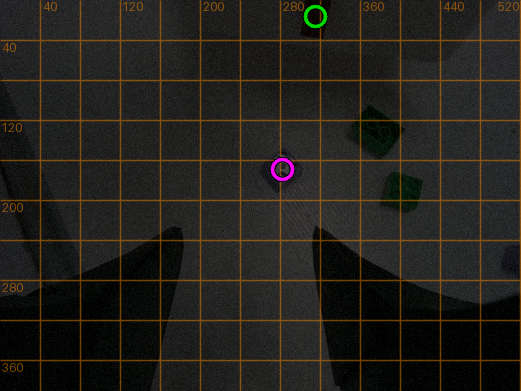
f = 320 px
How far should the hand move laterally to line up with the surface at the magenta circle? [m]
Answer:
0.028 to the right
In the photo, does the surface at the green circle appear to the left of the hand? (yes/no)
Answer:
No
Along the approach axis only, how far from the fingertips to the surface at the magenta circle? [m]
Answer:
0.151
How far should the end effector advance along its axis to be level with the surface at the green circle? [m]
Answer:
0.192
